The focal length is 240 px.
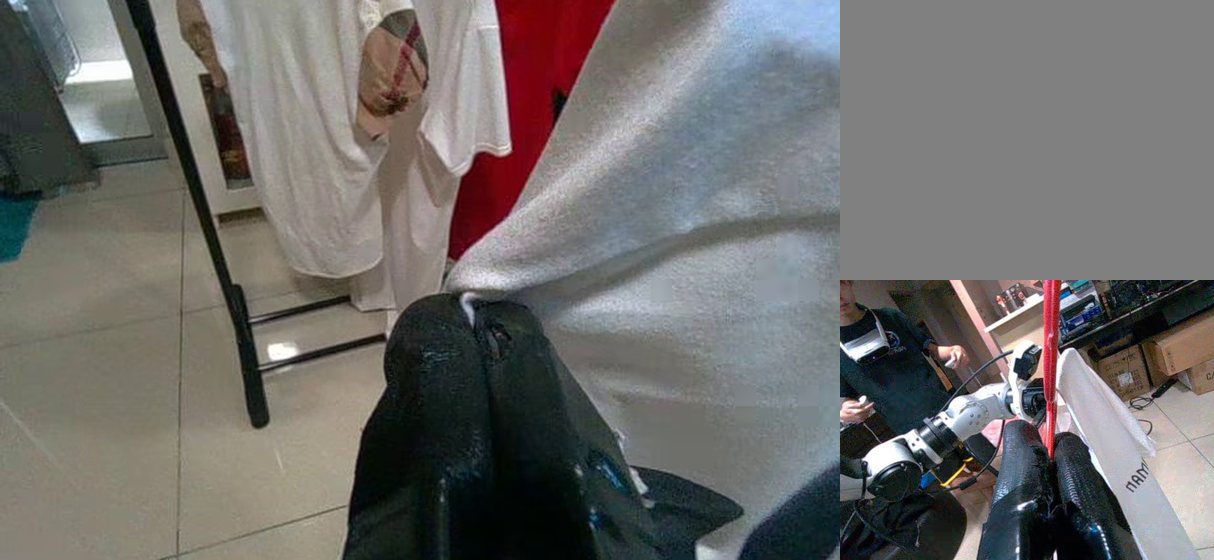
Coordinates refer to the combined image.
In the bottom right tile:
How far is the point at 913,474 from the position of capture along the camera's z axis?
1.079 feet

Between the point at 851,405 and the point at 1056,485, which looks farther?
the point at 851,405

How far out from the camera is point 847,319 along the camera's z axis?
2.933 ft

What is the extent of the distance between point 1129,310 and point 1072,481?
1464 mm

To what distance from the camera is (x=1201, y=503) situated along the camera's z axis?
0.890 metres

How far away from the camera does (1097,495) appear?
6.1 centimetres

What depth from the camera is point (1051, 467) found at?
76 mm

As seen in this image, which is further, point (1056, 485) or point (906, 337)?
point (906, 337)

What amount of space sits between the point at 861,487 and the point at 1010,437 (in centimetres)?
31.4

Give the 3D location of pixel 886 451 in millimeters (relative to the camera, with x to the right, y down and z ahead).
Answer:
(-196, 49, 326)

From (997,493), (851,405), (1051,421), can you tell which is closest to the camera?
(997,493)

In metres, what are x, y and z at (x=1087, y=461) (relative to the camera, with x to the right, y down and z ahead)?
(0.019, 0.014, 0.073)

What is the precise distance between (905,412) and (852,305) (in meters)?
0.445

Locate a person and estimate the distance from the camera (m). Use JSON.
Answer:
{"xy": [880, 362], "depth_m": 0.925}

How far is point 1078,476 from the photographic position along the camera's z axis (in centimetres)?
6.5

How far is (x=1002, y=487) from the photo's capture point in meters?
0.062

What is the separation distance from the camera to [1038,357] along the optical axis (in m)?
0.358

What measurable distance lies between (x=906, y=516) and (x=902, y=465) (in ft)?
2.782
